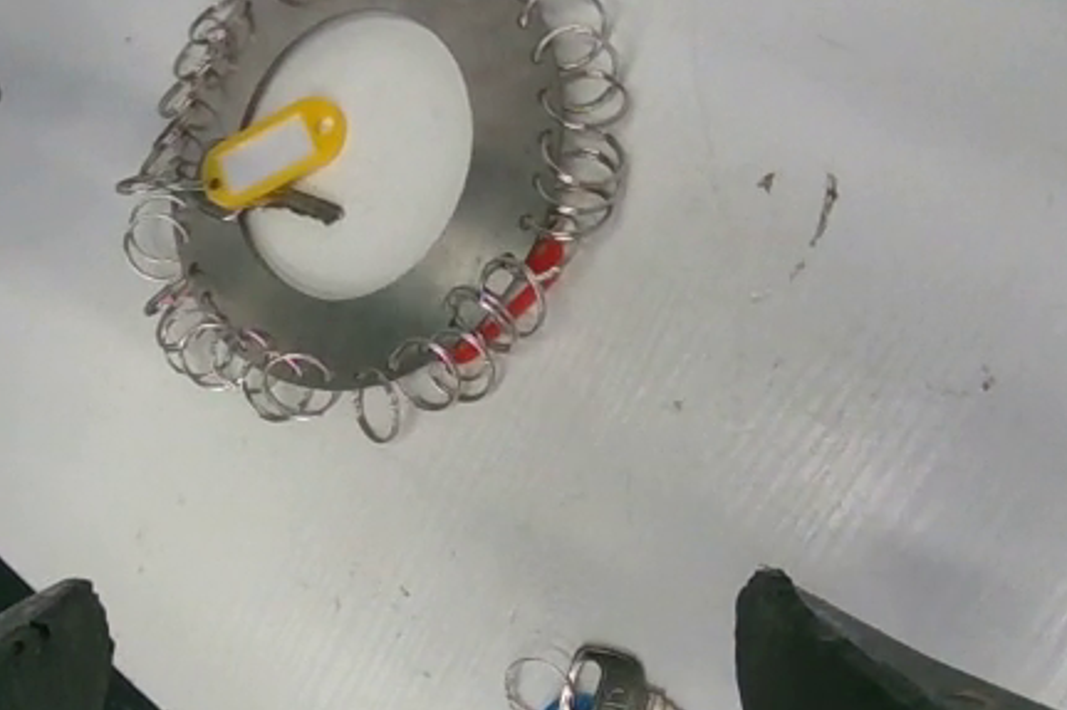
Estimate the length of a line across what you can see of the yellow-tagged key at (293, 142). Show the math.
True span ≈ 5.2 cm
Opposite edges: (205, 189), (342, 116)
Span in pixels = √((342 − 205)² + (189 − 116)²) = 155 px
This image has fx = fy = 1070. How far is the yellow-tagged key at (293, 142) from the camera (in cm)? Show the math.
Distance from the camera = focal length × true span ÷ span in pixels = 1070 × 5.2 ÷ 155 = 35.9 cm
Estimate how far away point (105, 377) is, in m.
0.372
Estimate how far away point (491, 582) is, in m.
0.303
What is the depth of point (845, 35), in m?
0.264
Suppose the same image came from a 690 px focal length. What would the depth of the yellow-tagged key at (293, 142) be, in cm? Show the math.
Distance from the camera = focal length × true span ÷ span in pixels = 690 × 5.2 ÷ 155 = 23.1 cm
